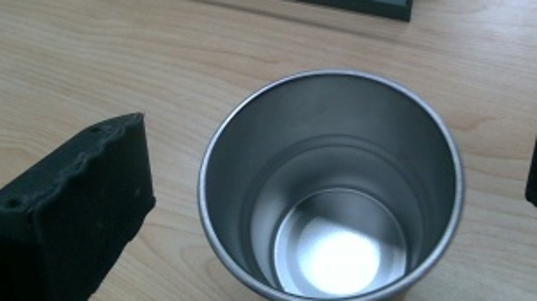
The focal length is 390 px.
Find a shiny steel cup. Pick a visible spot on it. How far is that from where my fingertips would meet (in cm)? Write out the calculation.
Where the fingertips would meet: at (336, 123), depth ≈ 11.2 cm
Shiny steel cup: at (330, 188), depth ≈ 17.9 cm
Forward = object depth - fingertip depth = 17.9 - 11.2 = 6.7 cm
Right of the fingertips ≈ 0.3 cm
Down from the fingertips ≈ 3.4 cm
Total distance = sqrt(forward^2 + right^2 + down^2) = sqrt(6.7^2 + 0.3^2 + 3.4^2) = 7.5 cm
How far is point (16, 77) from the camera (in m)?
0.286
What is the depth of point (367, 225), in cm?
17.5
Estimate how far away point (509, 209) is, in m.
0.183
